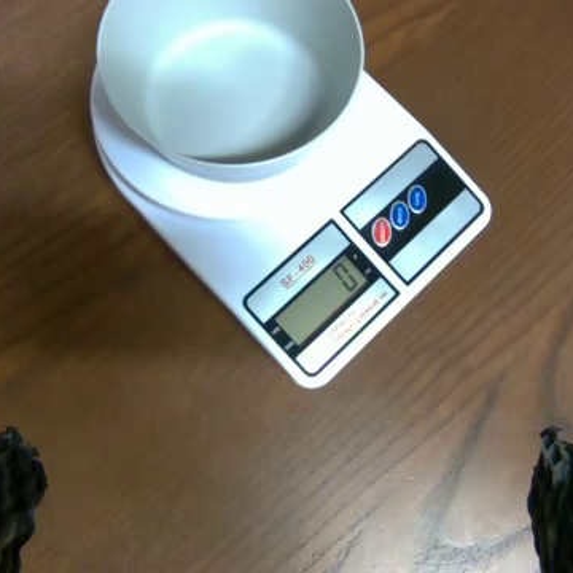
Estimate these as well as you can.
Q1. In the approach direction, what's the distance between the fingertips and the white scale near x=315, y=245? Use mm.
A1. 188

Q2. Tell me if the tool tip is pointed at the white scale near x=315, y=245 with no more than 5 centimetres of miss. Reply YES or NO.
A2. YES

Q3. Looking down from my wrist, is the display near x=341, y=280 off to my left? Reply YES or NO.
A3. NO

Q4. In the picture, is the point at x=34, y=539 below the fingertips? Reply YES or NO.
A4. YES

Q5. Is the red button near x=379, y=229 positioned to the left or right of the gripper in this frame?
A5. right

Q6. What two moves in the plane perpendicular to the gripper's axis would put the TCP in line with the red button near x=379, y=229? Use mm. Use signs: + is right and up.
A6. [49, -25]

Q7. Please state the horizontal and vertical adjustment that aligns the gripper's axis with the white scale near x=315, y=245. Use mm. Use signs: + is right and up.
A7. [13, -30]

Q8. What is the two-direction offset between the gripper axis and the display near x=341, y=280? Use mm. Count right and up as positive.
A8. [27, -47]

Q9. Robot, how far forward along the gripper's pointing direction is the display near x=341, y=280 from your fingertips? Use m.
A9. 0.180

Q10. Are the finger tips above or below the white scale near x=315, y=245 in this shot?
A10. below

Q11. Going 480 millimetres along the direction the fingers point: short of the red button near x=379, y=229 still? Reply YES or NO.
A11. NO

